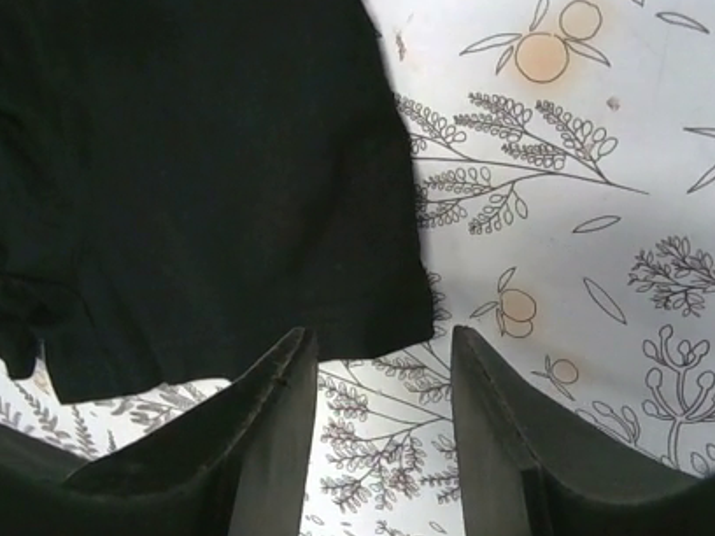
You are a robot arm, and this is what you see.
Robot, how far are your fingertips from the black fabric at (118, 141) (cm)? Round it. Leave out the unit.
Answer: 12
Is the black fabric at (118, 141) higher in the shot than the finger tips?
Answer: yes
